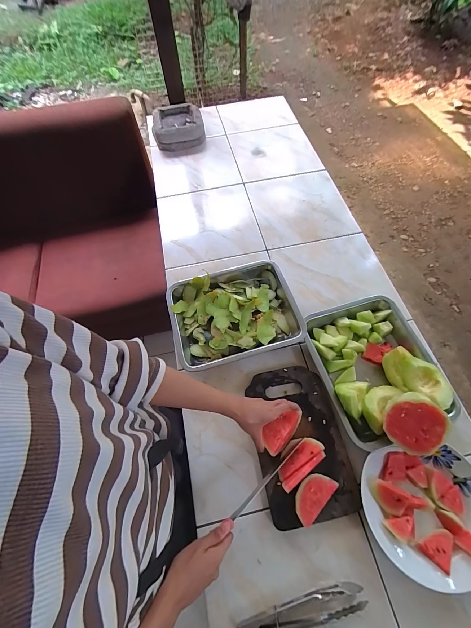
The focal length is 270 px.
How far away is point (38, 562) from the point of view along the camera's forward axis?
167 mm

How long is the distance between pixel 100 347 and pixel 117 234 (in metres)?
1.066

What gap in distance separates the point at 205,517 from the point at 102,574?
1.091 ft

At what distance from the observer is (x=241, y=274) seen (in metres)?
0.726

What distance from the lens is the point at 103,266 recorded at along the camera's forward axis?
46.71 inches

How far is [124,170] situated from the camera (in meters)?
1.148

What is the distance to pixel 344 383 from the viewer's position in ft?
1.920

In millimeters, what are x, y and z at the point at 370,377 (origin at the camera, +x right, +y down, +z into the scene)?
(307, 145, 603)

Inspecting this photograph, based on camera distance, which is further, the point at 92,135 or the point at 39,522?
the point at 92,135

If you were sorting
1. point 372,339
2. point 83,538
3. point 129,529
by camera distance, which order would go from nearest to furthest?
1. point 83,538
2. point 129,529
3. point 372,339

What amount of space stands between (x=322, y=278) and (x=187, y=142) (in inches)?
28.76

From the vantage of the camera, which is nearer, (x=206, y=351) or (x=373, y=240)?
(x=206, y=351)

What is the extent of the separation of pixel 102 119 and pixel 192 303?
870 mm

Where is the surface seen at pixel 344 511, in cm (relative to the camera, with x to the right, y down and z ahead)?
(19.8, 35.8, 48.3)

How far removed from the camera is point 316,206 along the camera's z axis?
33.55 inches

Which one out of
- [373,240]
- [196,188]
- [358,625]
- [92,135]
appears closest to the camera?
[358,625]

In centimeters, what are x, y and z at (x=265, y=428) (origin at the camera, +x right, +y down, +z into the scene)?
(5.7, 22.1, 51.1)

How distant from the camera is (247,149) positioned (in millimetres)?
1033

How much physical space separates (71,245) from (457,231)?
245.3cm

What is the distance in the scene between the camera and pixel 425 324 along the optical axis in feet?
5.334

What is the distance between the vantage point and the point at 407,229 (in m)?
1.949

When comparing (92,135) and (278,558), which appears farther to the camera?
(92,135)

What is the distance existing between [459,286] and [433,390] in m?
1.628
